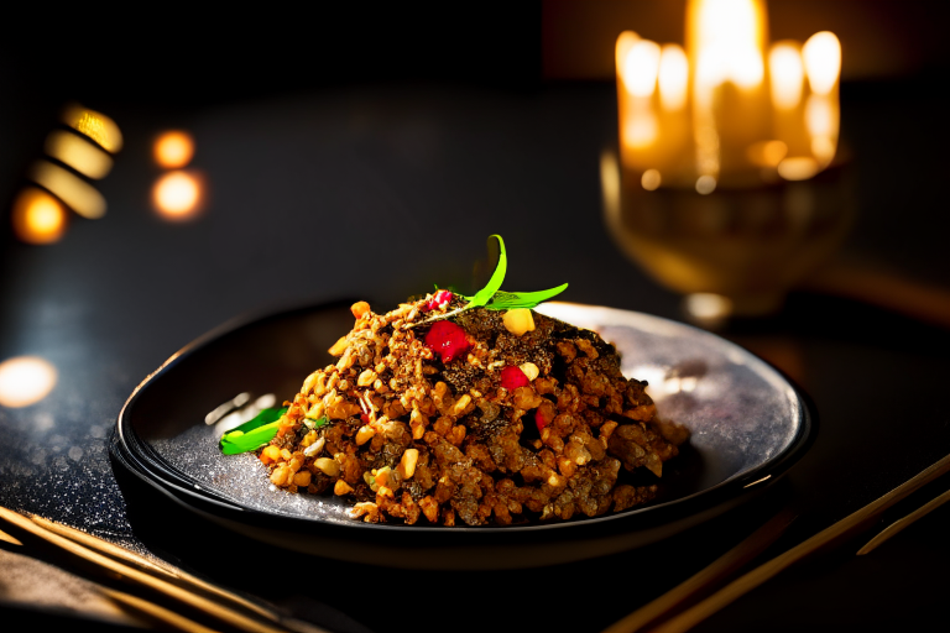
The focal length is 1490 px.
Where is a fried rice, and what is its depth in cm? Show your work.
Pixel: (473, 420)
Opposite edges: (283, 417), (684, 428)
Span in the image = sqrt((684 - 283)^2 + (428 - 417)^2) = 401 px
Physical span: about 12.2 cm
Depth = focal length * physical span / span in the image = 1490 * 12.2 / 401 = 45.3 cm
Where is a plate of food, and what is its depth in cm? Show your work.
Pixel: (464, 429)
Opposite edges: (118, 429), (815, 429)
Span in the image = 815 - 118 = 697 px
Physical span: about 21.5 cm
Depth = focal length * physical span / span in the image = 1490 * 21.5 / 697 = 46.0 cm
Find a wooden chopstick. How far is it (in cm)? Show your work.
Pixel: (149, 564)
Opposite edges: (30, 517), (277, 616)
Span in the image = sqrt((277 - 30)^2 + (616 - 517)^2) = 266 px
Physical span: about 7.8 cm
Depth = focal length * physical span / span in the image = 1490 * 7.8 / 266 = 43.7 cm
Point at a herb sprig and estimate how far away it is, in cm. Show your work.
Pixel: (500, 296)
Opposite edges: (415, 324), (565, 283)
Span in the image = sqrt((565 - 415)^2 + (324 - 283)^2) = 156 px
Physical span: about 4.9 cm
Depth = focal length * physical span / span in the image = 1490 * 4.9 / 156 = 46.8 cm
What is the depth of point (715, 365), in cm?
51.1
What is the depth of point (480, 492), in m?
0.441
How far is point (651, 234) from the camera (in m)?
0.624
